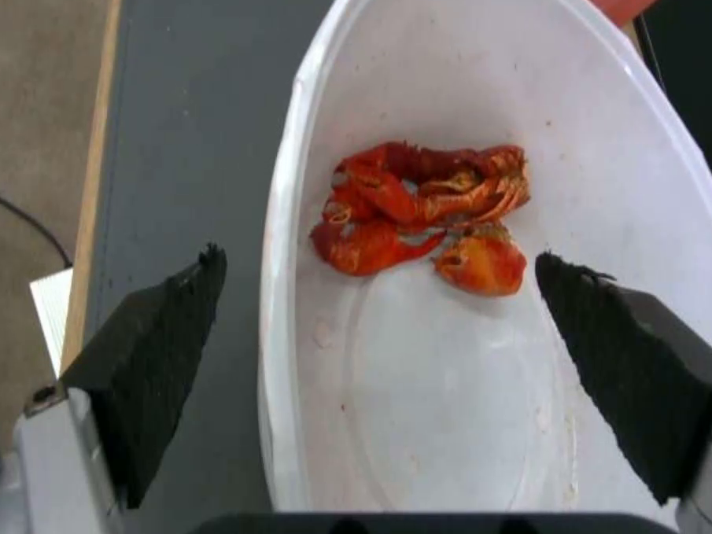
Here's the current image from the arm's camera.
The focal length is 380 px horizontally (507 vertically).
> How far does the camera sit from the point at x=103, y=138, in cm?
Approximately 15.5 cm.
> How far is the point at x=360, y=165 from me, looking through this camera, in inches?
Around 7.3 in.
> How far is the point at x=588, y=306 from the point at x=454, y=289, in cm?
Around 11.3 cm.
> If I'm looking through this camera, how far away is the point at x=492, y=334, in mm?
220 mm or so.
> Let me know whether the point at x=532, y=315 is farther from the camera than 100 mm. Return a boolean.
true
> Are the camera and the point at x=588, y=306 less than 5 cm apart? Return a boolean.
false
